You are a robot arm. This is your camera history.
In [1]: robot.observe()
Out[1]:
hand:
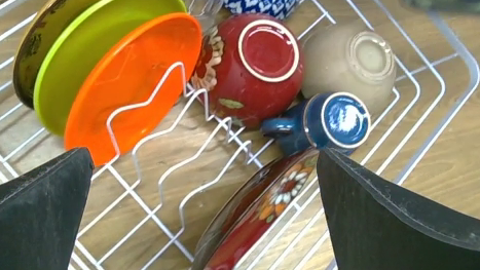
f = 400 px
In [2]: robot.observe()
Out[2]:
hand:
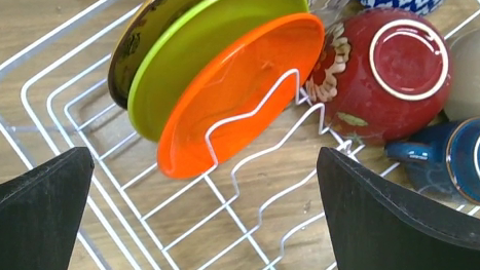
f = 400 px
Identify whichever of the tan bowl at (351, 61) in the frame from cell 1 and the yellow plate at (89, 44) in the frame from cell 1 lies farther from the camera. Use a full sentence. Ranking the tan bowl at (351, 61) in the frame from cell 1 and the yellow plate at (89, 44) in the frame from cell 1 by depth, the farther comes out as the tan bowl.
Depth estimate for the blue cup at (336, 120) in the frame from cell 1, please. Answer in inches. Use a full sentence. The z-distance from the camera to the blue cup at (336, 120) in the frame from cell 1 is 13.6 inches.
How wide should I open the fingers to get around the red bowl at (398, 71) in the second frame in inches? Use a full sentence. The true width of the red bowl at (398, 71) in the second frame is 3.8 inches.
